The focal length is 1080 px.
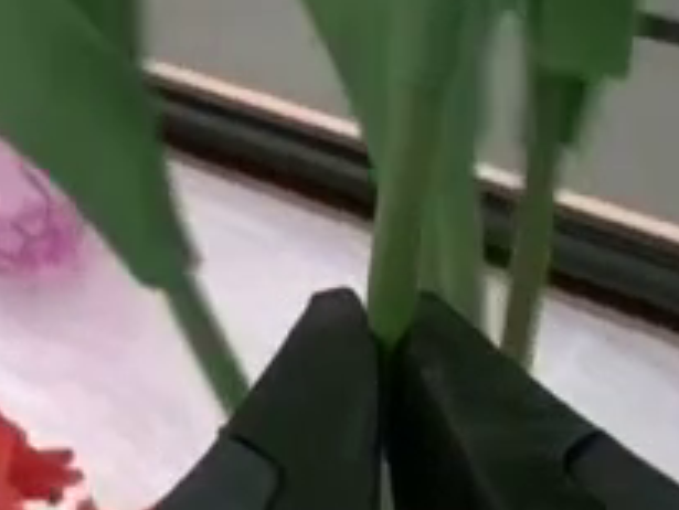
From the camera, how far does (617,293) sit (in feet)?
1.154

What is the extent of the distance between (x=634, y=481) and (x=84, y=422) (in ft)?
0.949

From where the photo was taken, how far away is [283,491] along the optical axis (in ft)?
0.219

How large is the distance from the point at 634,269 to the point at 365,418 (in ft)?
0.916

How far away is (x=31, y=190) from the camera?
35.7 centimetres

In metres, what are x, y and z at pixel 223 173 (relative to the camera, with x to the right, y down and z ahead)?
(-0.046, -0.032, 0.417)

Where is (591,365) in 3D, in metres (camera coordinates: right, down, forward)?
(0.076, 0.033, 0.335)

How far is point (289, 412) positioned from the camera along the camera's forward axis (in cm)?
7.8

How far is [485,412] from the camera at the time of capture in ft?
0.261

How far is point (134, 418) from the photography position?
0.338 metres

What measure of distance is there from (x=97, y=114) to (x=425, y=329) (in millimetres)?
45

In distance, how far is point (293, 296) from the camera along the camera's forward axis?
1.205ft

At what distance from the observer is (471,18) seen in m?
0.099

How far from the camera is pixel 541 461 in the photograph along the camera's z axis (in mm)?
72

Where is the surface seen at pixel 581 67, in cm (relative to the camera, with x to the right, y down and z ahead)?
(2.8, -2.2, 12.4)
